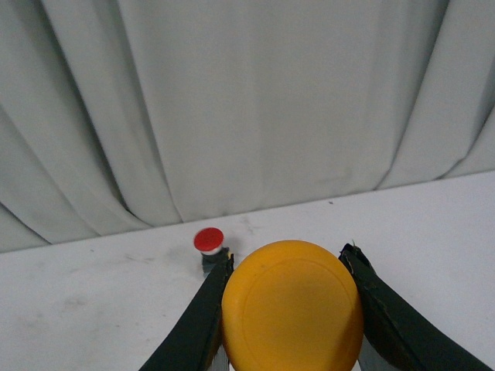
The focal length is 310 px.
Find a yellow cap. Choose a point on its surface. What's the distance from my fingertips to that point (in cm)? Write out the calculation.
Where the fingertips would meet: pixel (272, 258), depth ≈ 10.0 cm
Yellow cap: pixel (292, 312), depth ≈ 7.4 cm
Forward = object depth - fingertip depth = 7.4 - 10.0 = -2.6 cm
Right of the fingertips ≈ 0.3 cm
Down from the fingertips ≈ 0.7 cm
Distance = √(forward² + right² + down²) = √((-2.6)² + 0.3² + 0.7²) = 2.7 cm
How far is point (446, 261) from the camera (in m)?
0.40
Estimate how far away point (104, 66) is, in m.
0.32
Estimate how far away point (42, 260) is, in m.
0.49
